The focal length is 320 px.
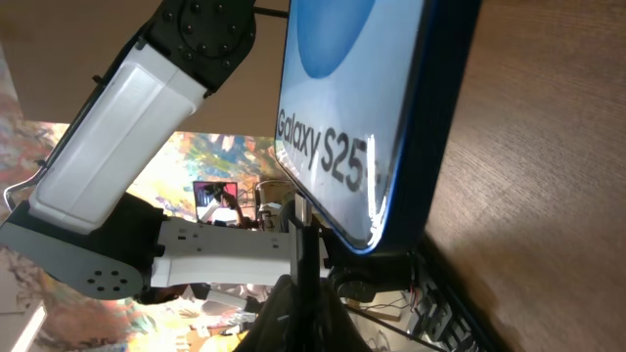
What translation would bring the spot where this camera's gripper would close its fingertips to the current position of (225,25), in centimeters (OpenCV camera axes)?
(-5.5, -13.3, 11.3)

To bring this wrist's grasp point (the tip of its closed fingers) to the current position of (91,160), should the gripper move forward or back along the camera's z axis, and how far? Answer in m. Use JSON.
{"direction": "forward", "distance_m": 0.151}

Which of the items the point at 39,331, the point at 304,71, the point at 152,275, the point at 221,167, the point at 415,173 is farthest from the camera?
the point at 39,331

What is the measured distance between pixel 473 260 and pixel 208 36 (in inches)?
14.22

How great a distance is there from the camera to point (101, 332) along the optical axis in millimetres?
2996

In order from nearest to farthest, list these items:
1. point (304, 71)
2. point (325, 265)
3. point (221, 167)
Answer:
1. point (304, 71)
2. point (325, 265)
3. point (221, 167)

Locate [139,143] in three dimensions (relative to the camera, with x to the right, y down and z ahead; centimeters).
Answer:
(-13.2, -2.5, 24.5)

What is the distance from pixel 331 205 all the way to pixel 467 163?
0.370 meters

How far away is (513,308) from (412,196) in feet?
1.178

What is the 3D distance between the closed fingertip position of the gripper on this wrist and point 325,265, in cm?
29.9

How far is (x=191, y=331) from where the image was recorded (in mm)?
3211

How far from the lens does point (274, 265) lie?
14.04 inches

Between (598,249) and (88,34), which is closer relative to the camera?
(598,249)

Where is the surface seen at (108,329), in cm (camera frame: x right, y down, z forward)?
(-192.5, 146.7, 299.7)

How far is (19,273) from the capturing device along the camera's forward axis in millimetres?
2422

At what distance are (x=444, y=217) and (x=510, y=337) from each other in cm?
15.1

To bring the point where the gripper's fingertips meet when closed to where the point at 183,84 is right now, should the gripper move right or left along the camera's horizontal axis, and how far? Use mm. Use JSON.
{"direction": "left", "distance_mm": 90}

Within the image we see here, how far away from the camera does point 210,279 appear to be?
1.119 feet

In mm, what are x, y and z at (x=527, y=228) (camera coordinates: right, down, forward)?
(210, 51, 305)

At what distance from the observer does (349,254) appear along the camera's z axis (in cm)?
40.0

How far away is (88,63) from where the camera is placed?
2.331 ft

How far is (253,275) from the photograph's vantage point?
35.6 centimetres

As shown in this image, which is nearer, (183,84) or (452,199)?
(183,84)

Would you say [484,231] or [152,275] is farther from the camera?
[484,231]

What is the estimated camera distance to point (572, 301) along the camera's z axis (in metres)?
0.265

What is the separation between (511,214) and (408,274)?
0.537 feet

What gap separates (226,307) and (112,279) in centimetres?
141.0
